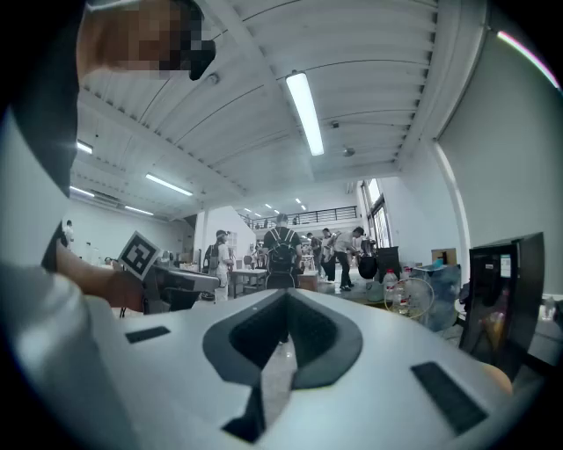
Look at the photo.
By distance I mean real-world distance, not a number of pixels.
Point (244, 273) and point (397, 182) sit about 423.8 cm from each other.
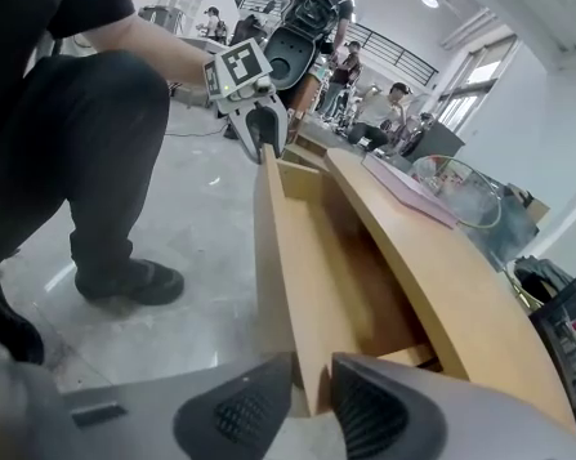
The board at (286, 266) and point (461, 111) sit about 533.1 cm from each other.
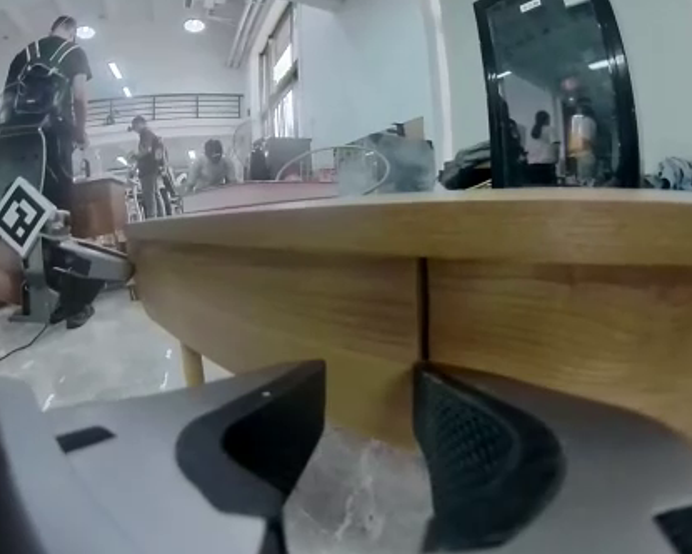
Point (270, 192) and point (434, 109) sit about 170.3 cm from each other.
